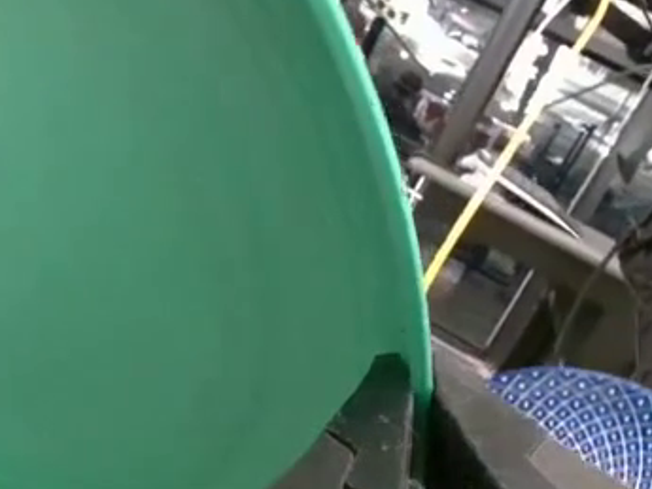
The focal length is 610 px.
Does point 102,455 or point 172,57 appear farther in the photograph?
point 102,455

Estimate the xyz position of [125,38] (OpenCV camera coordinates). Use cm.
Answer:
(-4.1, -4.2, 12.8)

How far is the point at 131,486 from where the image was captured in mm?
159

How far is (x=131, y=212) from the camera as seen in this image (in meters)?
0.14

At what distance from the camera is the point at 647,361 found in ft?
1.86

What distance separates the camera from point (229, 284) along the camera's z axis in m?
0.14

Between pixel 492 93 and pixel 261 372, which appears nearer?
pixel 261 372

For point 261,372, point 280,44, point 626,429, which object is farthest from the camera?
point 626,429

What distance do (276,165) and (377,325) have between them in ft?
0.12

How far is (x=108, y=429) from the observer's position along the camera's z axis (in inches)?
6.11

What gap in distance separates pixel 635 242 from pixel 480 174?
308mm

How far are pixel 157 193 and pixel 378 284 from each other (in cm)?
5.6

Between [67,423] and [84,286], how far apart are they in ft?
0.13

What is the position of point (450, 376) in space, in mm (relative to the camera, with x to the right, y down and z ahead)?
(18, 19, 88)

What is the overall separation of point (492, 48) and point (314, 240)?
2.736 feet

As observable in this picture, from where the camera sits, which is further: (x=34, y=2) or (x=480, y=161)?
(x=480, y=161)

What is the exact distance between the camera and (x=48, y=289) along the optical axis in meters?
0.15

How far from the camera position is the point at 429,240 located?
904 mm

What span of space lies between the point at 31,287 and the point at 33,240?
0.01 m

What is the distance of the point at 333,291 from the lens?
0.403 ft

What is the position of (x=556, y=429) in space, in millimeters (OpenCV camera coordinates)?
(135, 108, 348)

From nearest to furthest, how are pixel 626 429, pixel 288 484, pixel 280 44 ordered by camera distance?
pixel 288 484
pixel 280 44
pixel 626 429

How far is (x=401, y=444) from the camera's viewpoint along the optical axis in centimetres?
6.8
